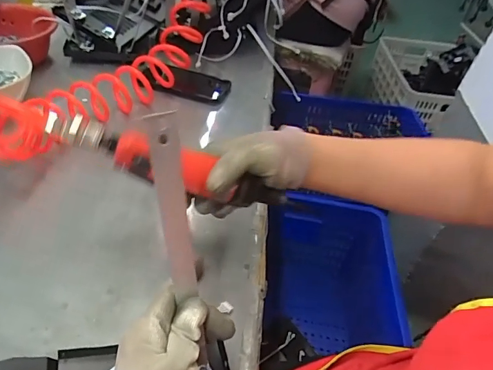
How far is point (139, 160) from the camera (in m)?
0.383
